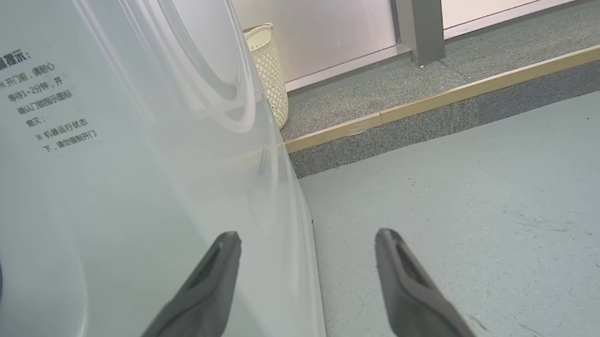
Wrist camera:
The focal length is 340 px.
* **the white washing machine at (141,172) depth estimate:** 7.4 inches.
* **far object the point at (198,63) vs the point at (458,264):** The point at (458,264).
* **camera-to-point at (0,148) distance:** 7.7 inches.
